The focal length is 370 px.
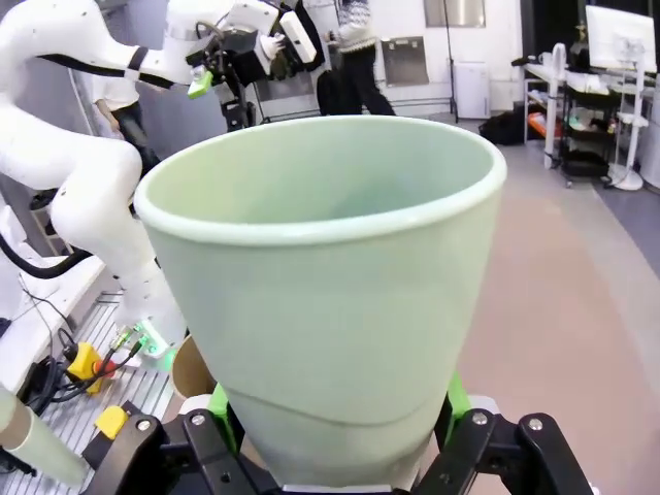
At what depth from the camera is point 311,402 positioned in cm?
7.5

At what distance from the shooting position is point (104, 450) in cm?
50.7

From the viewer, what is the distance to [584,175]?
218.3cm

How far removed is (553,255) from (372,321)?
0.56 meters

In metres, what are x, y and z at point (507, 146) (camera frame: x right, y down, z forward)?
(1.498, -0.964, 2.827)

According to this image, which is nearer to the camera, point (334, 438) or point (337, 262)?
point (337, 262)

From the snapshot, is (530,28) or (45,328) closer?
(45,328)

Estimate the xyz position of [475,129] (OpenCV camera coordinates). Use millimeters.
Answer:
(1375, -1247, 3221)

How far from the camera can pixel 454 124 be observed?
11.286 ft

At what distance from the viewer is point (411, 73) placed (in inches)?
134.79

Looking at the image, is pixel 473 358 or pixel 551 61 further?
pixel 551 61

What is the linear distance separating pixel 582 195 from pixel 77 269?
2726 mm

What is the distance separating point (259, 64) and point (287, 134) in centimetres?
40.0

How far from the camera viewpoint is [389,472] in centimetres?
10.4

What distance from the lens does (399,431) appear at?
0.292ft

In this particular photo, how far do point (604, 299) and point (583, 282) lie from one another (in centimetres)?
4.4

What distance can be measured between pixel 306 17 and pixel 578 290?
3465 millimetres

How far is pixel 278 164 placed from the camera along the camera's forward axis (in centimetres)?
11.3

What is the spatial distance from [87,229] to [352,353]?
54.2 centimetres

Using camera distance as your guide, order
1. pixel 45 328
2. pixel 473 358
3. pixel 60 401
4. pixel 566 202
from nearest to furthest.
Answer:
pixel 473 358
pixel 60 401
pixel 45 328
pixel 566 202

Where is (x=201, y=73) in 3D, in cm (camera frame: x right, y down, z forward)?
(-14.6, -20.9, 36.5)

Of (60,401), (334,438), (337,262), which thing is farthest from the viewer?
(60,401)

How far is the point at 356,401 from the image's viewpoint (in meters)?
0.07
